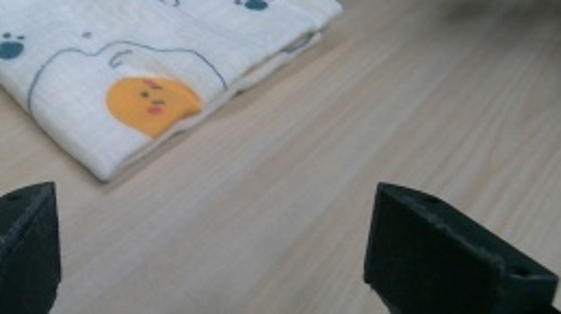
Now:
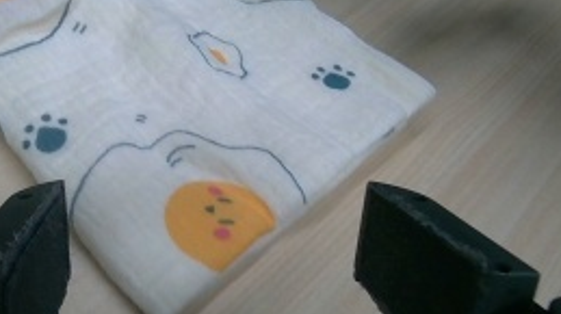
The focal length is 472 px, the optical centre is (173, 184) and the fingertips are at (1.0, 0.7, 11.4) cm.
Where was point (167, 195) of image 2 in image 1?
[108, 84]
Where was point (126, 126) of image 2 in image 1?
[74, 39]
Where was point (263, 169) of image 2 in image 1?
[189, 65]
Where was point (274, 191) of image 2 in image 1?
[198, 79]
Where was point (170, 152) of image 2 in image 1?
[111, 57]
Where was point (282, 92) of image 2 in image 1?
[209, 14]
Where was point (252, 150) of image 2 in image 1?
[180, 52]
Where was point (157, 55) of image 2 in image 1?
out of view
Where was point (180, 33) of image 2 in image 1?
out of view
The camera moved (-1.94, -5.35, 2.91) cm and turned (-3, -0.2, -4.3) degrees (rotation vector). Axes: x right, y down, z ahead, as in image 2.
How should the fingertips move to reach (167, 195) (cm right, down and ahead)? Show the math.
In image 1: (108, 84)
Lens distortion: small
Corrected for the turn = (108, 84) rotated by (3, 0.2, 4.3) degrees = (118, 53)
Parallax in y = 53 − 195 = -142 px
Pixels from centre = 53 − 184 = -131 px
Depth = (focal length × move down − pixels from centre × move ahead) ÷ parallax = (472 × (-5.35) − (-131) × 2.91) ÷ (-142) = (-2525.2 − (-381.21)) ÷ (-142) = -2143.99 ÷ (-142) = 15.1 cm
Right of the camera = (x − centre x) × depth ÷ focal length = (167 − 173) × 15.1 ÷ 472 = -0.2 cm
Down from the camera = (y − centre y) × depth ÷ focal length = (195 − 184) × 15.1 ÷ 472 = 0.4 cm
From the fingertips = (right, down, depth) − fingertips = (-0.2, 0.4, 15.1) − (1.0, 0.7, 11.4) = (-1.2, -0.3, 3.7) cm
Would closing now pinch that exact spot? no
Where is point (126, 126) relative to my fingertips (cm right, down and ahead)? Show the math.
In image 1: (74, 39)
Lens distortion: small
Corrected for the turn = (74, 39) rotated by (3, 0.2, 4.3) degrees = (86, 4)
Parallax in y = 4 − 126 = -122 px
Pixels from centre = 4 − 184 = -180 px
Depth = (focal length × move down − pixels from centre × move ahead) ÷ parallax = (472 × (-5.35) − (-180) × 2.91) ÷ (-122) = (-2525.2 − (-523.8)) ÷ (-122) = -2001.4 ÷ (-122) = 16.4 cm
Right of the camera = (x − centre x) × depth ÷ focal length = (126 − 173) × 16.4 ÷ 472 = -1.6 cm
Down from the camera = (y − centre y) × depth ÷ focal length = (126 − 184) × 16.4 ÷ 472 = -2.0 cm
From the fingertips = (right, down, depth) − fingertips = (-1.6, -2.0, 16.4) − (1.0, 0.7, 11.4) = (-2.6, -2.7, 5.0) cm
Would closing now pinch that exact spot? no
